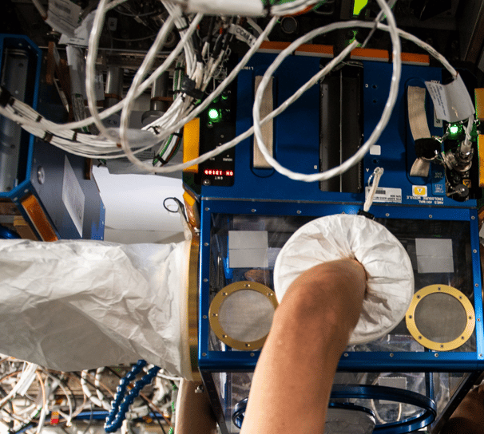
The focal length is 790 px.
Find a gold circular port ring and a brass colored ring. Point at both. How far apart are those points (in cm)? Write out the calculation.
Gold circular port ring: pixel (217, 309), depth ≈ 117.6 cm
Brass colored ring: pixel (433, 343), depth ≈ 118.7 cm
Offset in the image plane ≈ 33.0 cm
Depth offset = 118.7 - 117.6 = 1.1 cm
Total distance = sqrt(offset in the image plane^2 + depth offset^2) = sqrt(33.0^2 + 1.1^2) = 33.0 cm
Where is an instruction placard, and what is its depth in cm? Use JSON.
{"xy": [73, 196], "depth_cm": 144.9}
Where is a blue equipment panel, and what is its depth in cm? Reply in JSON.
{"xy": [307, 137], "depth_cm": 125.4}
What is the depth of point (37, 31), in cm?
148.0
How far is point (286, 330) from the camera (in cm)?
80.7
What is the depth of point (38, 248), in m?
1.201
